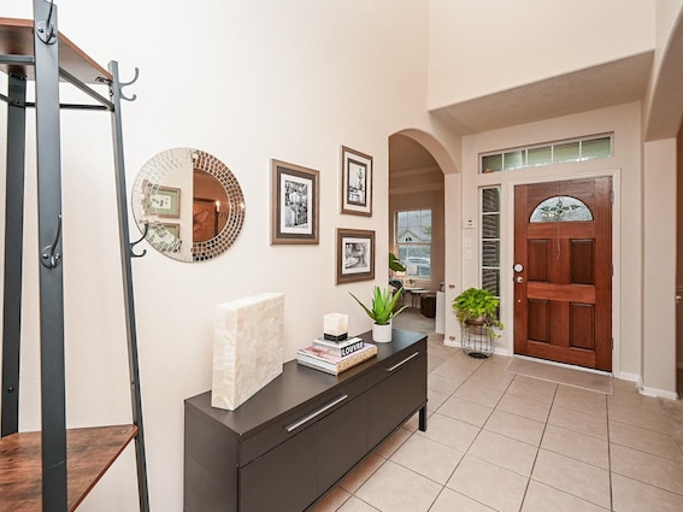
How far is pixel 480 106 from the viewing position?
11.8 ft

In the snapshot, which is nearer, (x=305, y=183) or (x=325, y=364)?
(x=325, y=364)

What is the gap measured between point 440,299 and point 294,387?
13.5 feet

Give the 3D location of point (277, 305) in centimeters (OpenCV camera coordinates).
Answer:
(-33, 25, 166)

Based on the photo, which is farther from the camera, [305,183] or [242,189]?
[305,183]

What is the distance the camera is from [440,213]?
746cm

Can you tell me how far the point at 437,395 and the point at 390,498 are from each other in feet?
4.75

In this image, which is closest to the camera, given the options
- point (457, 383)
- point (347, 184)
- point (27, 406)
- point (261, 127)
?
point (27, 406)

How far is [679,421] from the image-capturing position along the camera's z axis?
8.87 feet

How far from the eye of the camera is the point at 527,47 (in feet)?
10.2

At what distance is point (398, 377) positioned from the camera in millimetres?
2174

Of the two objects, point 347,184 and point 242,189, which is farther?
point 347,184

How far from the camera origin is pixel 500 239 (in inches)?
169

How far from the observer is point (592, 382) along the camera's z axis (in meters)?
3.48

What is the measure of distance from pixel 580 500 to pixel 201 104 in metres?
2.94

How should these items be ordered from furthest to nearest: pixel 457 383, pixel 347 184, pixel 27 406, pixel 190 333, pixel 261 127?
pixel 457 383 > pixel 347 184 > pixel 261 127 > pixel 190 333 > pixel 27 406

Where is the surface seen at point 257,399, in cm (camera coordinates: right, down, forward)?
(-38, 64, 146)

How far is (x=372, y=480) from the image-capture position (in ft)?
6.56

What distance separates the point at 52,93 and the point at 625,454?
3467 millimetres

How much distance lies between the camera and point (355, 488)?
1.92 metres

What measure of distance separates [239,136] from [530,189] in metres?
3.69

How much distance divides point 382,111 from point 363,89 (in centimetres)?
31

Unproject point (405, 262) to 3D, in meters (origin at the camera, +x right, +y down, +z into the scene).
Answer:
(1.56, 0.15, 8.10)
